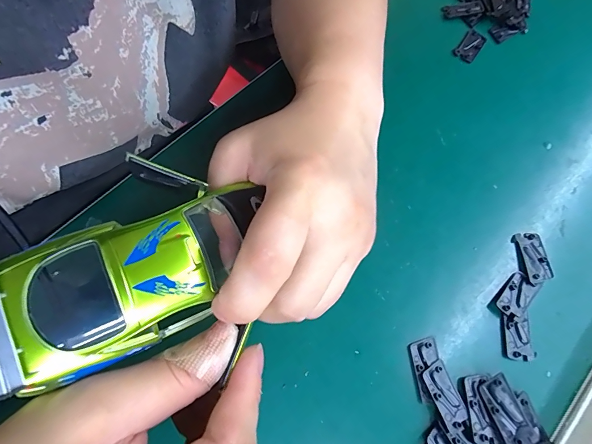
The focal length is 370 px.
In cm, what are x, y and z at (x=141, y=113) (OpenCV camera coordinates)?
(-9.9, -7.0, 22.8)

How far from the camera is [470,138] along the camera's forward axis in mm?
283

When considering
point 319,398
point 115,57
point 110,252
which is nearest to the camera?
point 110,252

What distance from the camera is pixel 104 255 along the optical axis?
12.8 centimetres

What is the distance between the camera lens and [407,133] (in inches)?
11.27

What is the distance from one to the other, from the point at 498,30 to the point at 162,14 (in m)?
0.281

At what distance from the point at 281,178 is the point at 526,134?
23.9 centimetres

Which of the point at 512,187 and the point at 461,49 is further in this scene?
the point at 461,49

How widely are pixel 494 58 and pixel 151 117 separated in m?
0.286

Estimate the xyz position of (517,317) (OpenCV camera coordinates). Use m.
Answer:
(0.135, 0.058, 0.232)

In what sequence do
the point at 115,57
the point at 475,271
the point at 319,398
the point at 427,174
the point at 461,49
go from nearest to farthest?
the point at 115,57 < the point at 319,398 < the point at 475,271 < the point at 427,174 < the point at 461,49

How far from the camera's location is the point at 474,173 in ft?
0.893

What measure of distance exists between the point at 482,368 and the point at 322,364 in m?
0.095

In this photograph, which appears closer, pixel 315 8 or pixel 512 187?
pixel 315 8

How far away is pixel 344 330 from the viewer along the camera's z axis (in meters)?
0.229

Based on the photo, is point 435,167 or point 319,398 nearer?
point 319,398

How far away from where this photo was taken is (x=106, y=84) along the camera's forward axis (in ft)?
0.650

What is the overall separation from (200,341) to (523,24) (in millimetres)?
365

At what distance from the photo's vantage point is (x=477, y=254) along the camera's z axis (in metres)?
0.251

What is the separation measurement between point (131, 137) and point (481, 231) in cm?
24.6

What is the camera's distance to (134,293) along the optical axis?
0.127 metres

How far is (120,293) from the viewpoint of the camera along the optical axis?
0.411 feet

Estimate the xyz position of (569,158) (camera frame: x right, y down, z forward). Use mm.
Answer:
(204, -48, 277)
